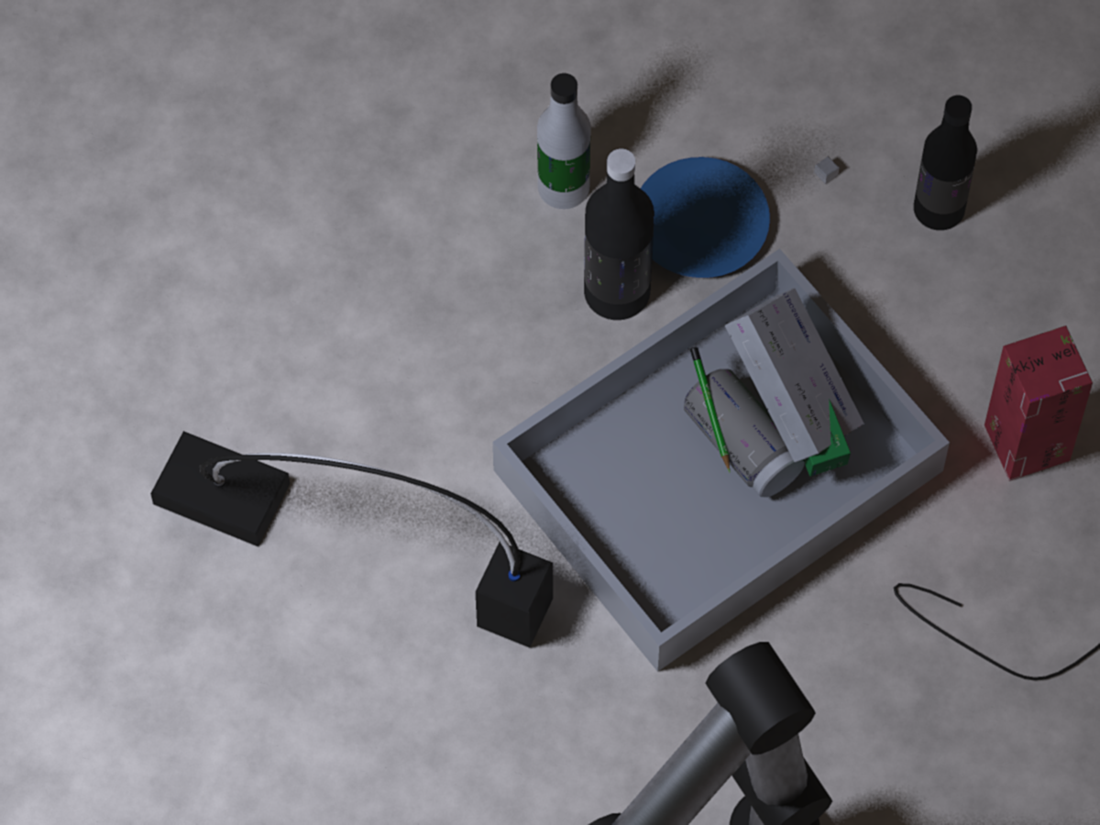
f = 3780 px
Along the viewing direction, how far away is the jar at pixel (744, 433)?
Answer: The camera is 4.14 m from the jar at pixel (744, 433).
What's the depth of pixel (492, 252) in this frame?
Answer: The depth is 4.32 m.
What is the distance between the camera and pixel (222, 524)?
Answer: It's 4.15 m away.
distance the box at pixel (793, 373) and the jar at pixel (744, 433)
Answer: My estimate is 0.09 m.
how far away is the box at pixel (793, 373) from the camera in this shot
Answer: That's 4.11 m.
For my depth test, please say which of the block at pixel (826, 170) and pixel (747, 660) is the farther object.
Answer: The more distant is the block at pixel (826, 170).
